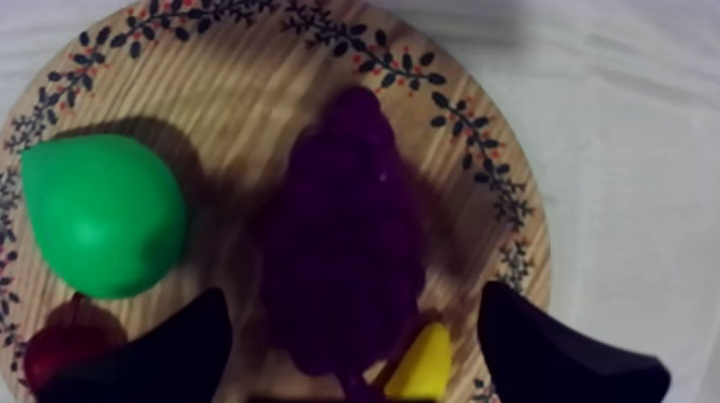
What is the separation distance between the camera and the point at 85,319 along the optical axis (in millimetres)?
162

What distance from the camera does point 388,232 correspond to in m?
0.144

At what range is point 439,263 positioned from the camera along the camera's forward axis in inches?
7.53

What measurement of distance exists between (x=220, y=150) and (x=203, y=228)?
0.035m

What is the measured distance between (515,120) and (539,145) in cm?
1.8

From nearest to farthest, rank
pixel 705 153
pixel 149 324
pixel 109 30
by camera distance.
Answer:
pixel 109 30
pixel 149 324
pixel 705 153

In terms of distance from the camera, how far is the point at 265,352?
7.35 inches

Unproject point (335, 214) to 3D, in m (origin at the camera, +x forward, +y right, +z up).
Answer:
(0.141, -0.012, -0.004)

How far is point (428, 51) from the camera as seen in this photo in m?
0.173

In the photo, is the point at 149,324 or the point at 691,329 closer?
the point at 149,324

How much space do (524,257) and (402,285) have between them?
3.15 inches

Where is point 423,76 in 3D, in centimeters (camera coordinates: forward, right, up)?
(17.5, 2.3, 5.5)

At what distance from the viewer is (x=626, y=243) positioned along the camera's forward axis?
8.54 inches

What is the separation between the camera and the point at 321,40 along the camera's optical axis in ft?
0.545

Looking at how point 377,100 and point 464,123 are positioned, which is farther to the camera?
point 464,123

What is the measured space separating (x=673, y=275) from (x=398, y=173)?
0.732 ft

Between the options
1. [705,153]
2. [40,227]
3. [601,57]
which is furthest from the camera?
[705,153]

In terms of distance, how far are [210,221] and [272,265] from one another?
0.162ft

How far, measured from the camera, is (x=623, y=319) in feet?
0.743

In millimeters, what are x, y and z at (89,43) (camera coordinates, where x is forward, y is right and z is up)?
(143, -125, 70)

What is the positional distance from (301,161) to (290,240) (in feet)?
0.095

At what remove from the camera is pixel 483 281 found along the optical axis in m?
0.194

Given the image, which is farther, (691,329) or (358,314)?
(691,329)
